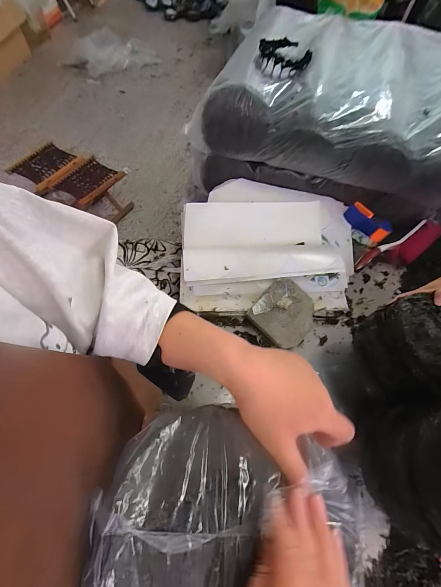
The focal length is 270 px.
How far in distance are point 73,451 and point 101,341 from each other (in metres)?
0.095

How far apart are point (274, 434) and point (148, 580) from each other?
140mm

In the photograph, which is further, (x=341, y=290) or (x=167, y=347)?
(x=341, y=290)

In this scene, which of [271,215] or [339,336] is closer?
[339,336]

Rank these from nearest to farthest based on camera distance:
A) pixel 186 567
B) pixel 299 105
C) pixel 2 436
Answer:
pixel 2 436
pixel 186 567
pixel 299 105

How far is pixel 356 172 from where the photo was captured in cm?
75.2

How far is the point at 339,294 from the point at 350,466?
0.409 m

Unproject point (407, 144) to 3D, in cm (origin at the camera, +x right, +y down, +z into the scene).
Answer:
(45.5, -36.3, 66.8)

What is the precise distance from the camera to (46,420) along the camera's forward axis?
19.1 centimetres

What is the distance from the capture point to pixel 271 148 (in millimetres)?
757

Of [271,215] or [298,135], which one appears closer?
[298,135]

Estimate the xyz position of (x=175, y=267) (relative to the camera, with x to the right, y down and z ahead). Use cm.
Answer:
(-15.2, -8.6, 92.1)

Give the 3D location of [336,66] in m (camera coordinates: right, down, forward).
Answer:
(0.339, -0.663, 0.801)

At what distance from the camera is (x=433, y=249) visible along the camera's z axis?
845 millimetres

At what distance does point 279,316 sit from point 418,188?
52.4 centimetres

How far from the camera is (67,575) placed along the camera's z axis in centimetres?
19.2

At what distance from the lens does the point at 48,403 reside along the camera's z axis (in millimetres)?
196

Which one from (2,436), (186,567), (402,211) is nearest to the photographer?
(2,436)

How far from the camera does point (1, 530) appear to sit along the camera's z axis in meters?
0.148

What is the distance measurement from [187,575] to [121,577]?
0.048m

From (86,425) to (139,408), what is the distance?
0.119 metres

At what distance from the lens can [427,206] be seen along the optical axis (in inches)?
32.17

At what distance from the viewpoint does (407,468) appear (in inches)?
16.50
